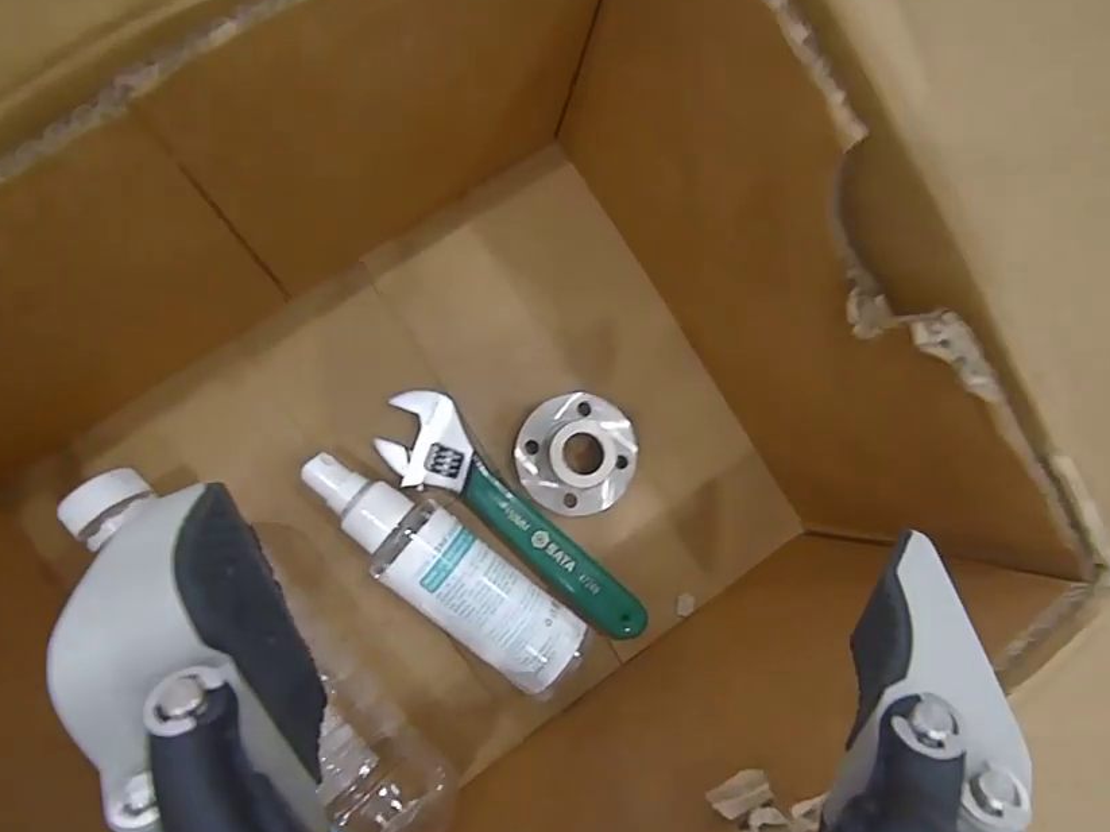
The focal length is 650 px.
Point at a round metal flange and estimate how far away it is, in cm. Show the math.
Pixel: (575, 452)
Edge pixels: (559, 395), (593, 512)
Size in pixels = sqrt((593 - 559)^2 + (512 - 395)^2) = 122 px
Physical size ≈ 5.6 cm
Depth = focal length * physical size / size in pixels = 650 * 5.6 / 122 = 29.8 cm
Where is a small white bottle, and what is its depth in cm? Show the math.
Pixel: (430, 560)
Edge pixels: (307, 464), (572, 668)
Size in pixels = sqrt((572 - 307)^2 + (668 - 464)^2) = 334 px
Physical size ≈ 13.6 cm
Depth = focal length * physical size / size in pixels = 650 * 13.6 / 334 = 26.5 cm
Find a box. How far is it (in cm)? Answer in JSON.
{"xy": [947, 170], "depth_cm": 16.1}
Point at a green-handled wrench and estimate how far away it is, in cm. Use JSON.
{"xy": [443, 456], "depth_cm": 28.4}
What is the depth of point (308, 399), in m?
0.280
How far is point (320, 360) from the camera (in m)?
0.281
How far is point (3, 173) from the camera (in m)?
0.126
